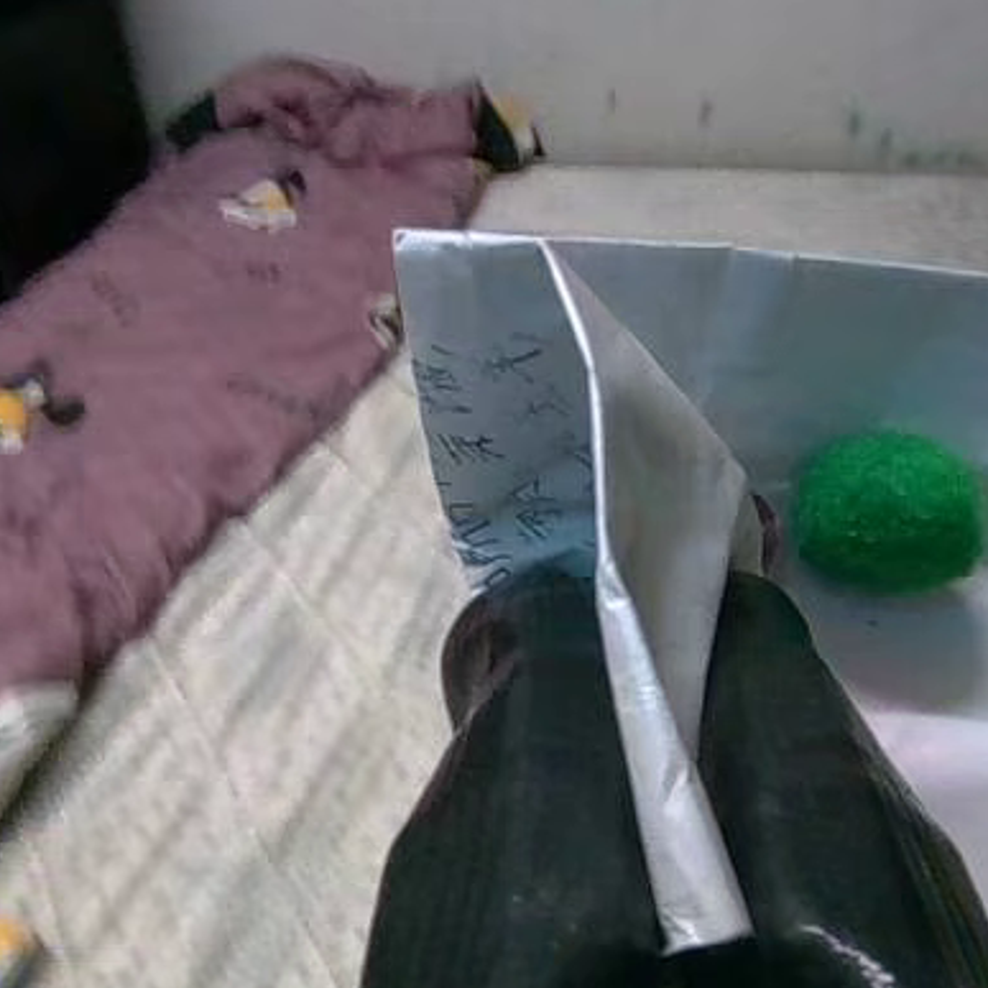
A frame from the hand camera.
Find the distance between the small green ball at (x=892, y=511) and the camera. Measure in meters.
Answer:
Depth: 0.110 meters.
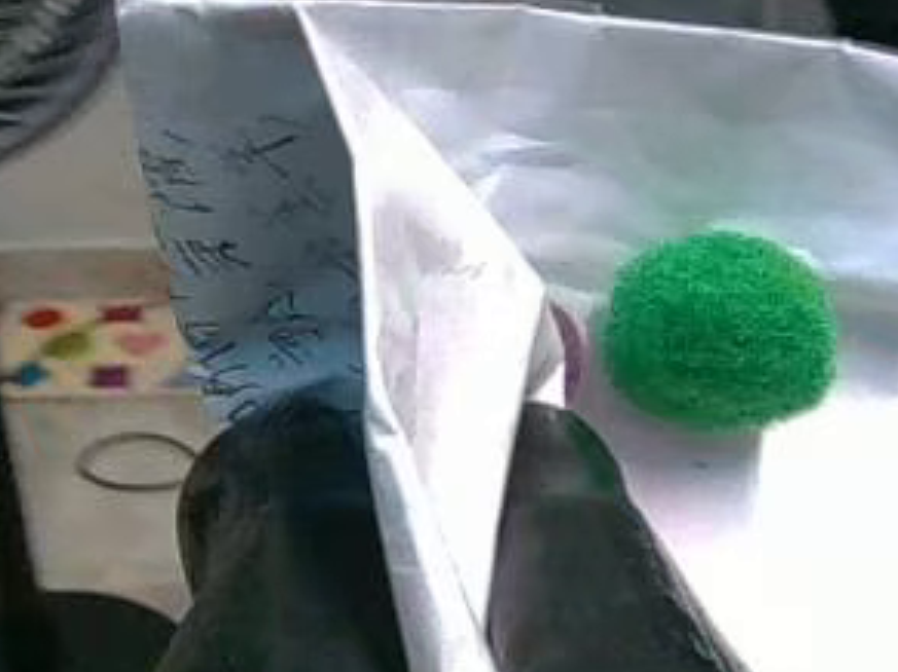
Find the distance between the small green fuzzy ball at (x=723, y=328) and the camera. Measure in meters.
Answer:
Depth: 0.107 meters.
